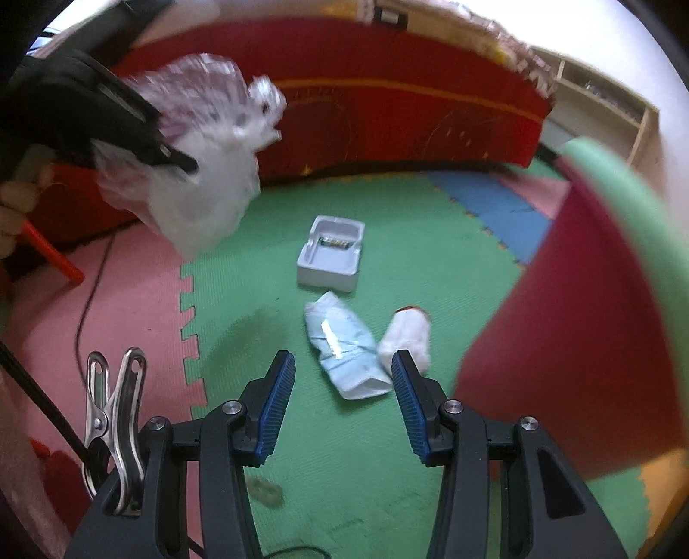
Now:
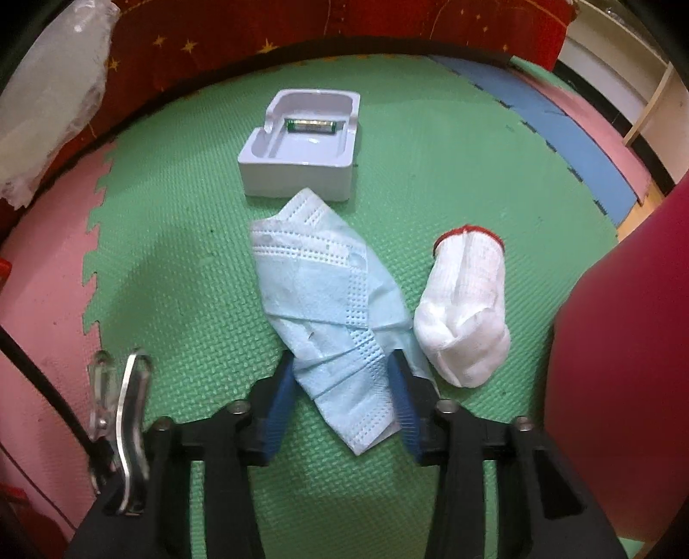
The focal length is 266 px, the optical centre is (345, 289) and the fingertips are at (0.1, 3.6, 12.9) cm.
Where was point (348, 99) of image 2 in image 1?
[356, 228]
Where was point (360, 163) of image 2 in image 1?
[360, 269]
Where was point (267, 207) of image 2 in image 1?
[309, 290]
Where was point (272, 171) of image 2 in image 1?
[312, 272]
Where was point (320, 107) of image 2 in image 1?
[339, 231]
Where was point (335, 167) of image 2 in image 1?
[346, 275]
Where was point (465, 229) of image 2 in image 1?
[408, 307]
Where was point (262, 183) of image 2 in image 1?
[306, 277]
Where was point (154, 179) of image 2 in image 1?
[234, 257]
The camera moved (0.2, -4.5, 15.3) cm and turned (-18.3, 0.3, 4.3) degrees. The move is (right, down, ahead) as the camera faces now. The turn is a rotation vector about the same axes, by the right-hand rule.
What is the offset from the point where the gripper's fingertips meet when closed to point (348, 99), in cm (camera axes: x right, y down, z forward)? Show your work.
Same point in image 1: (356, 228)
Lens distortion: too large to triangulate
Depth ≈ 19.1 cm
Right of the camera ≈ 0.3 cm
Down from the camera ≈ -16.7 cm
From the fingertips = (right, down, depth) - fingertips = (0.3, -16.7, 19.1) - (0.1, 3.6, 12.9) = (0.2, -20.3, 6.2) cm
Between the fingers? no
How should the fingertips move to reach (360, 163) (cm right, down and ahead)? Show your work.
Same point in image 1: (360, 269)
Lens distortion: too large to triangulate
Depth ≈ 19.5 cm
Right of the camera ≈ 1.2 cm
Down from the camera ≈ -10.1 cm
From the fingertips = (right, down, depth) - fingertips = (1.2, -10.1, 19.5) - (0.1, 3.6, 12.9) = (1.1, -13.7, 6.6) cm
Between the fingers? no
